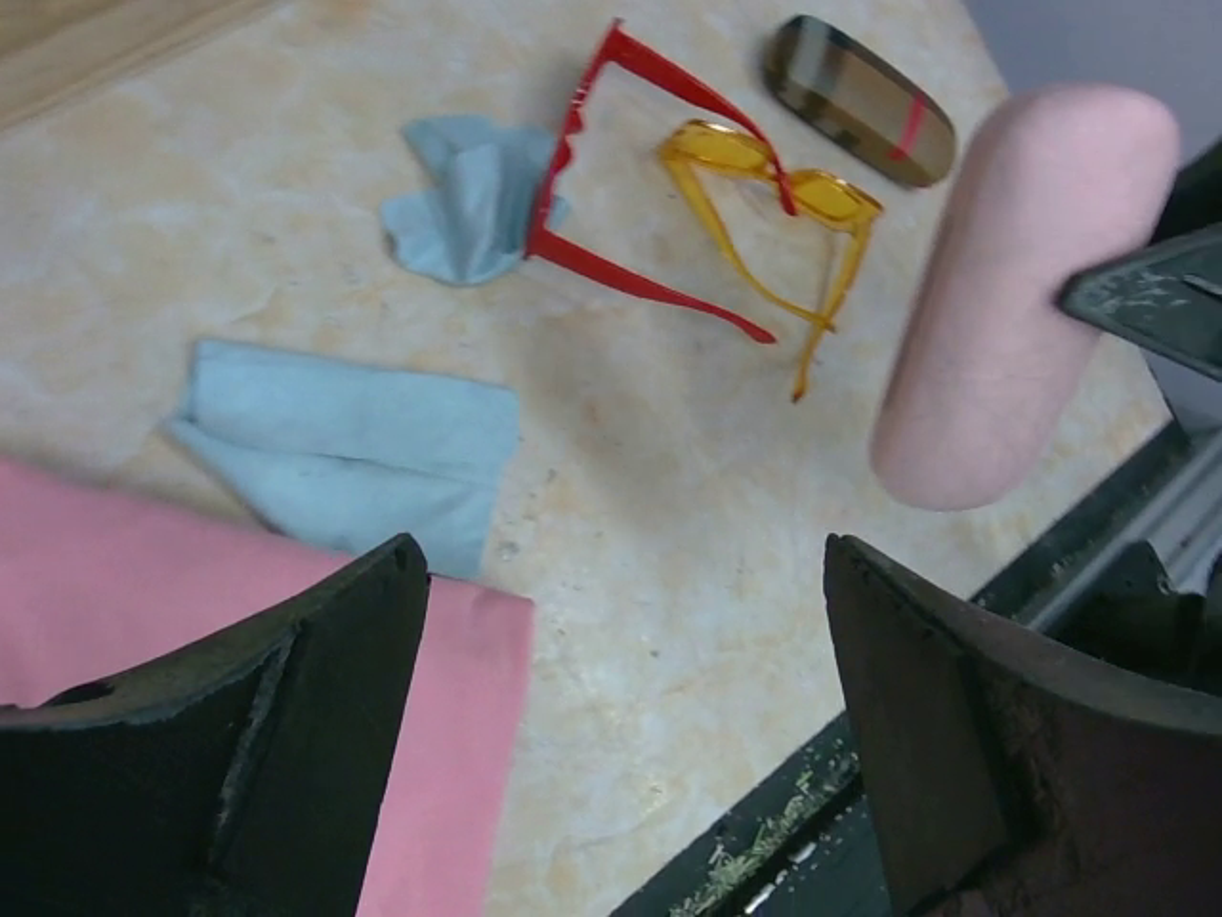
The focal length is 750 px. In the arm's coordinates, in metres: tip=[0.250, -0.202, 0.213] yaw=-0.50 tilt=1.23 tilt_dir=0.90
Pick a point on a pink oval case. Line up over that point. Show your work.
Pink oval case: pixel (1022, 306)
Spot straight below the gripper: (442, 630)
Error right in the picture: about 0.144 m
Error up in the picture: about 0.093 m
Picture right, in the arm's axes = (cos(yaw), sin(yaw)) = (cos(-0.50), sin(-0.50)) = (0.878, -0.479)
Picture up, in the arm's axes = (-sin(yaw), cos(yaw)) = (0.479, 0.878)
Move = error right * picture right + error up * picture up = 0.144 * (0.878, -0.479) + 0.093 * (0.479, 0.878) = (0.171, 0.013) m
Goal = tip + move = (0.250, -0.202) + (0.171, 0.013) = (0.421, -0.189) m
Length of the move = sqrt(0.171^2 + 0.013^2) = 0.171 m
Lined up before moving (within 0.02 m)? 0.171 >= 0.02, so no
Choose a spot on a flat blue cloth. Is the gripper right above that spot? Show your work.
Flat blue cloth: pixel (354, 449)
Spot straight below the gripper: (442, 630)
Error right in the picture: about -0.041 m
Error up in the picture: about 0.075 m
Picture right, in the arm's axes = (cos(yaw), sin(yaw)) = (cos(-0.50), sin(-0.50)) = (0.878, -0.479)
Picture up, in the arm's axes = (-sin(yaw), cos(yaw)) = (0.479, 0.878)
Move = error right * picture right + error up * picture up = -0.041 * (0.878, -0.479) + 0.075 * (0.479, 0.878) = (0.000, 0.085) m
Goal = tip + move = (0.250, -0.202) + (0.000, 0.085) = (0.250, -0.117) m
Length of the move = sqrt(0.000^2 + 0.085^2) = 0.085 m
Lined up (within 0.02 m)? 0.085 >= 0.02, so no
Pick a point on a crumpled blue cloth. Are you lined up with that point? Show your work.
Crumpled blue cloth: pixel (455, 191)
Spot straight below the gripper: (442, 630)
Error right in the picture: about -0.011 m
Error up in the picture: about 0.205 m
Picture right, in the arm's axes = (cos(yaw), sin(yaw)) = (cos(-0.50), sin(-0.50)) = (0.878, -0.479)
Picture up, in the arm's axes = (-sin(yaw), cos(yaw)) = (0.479, 0.878)
Move = error right * picture right + error up * picture up = -0.011 * (0.878, -0.479) + 0.205 * (0.479, 0.878) = (0.089, 0.185) m
Goal = tip + move = (0.250, -0.202) + (0.089, 0.185) = (0.339, -0.017) m
Length of the move = sqrt(0.089^2 + 0.185^2) = 0.205 m
Lined up (within 0.02 m)? 0.205 >= 0.02, so no
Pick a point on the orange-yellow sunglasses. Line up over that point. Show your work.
Orange-yellow sunglasses: pixel (722, 149)
Spot straight below the gripper: (442, 630)
Error right in the picture: about 0.137 m
Error up in the picture: about 0.275 m
Picture right, in the arm's axes = (cos(yaw), sin(yaw)) = (cos(-0.50), sin(-0.50)) = (0.878, -0.479)
Picture up, in the arm's axes = (-sin(yaw), cos(yaw)) = (0.479, 0.878)
Move = error right * picture right + error up * picture up = 0.137 * (0.878, -0.479) + 0.275 * (0.479, 0.878) = (0.252, 0.176) m
Goal = tip + move = (0.250, -0.202) + (0.252, 0.176) = (0.502, -0.026) m
Length of the move = sqrt(0.252^2 + 0.176^2) = 0.307 m
Lined up before moving (within 0.02 m)? 0.307 >= 0.02, so no
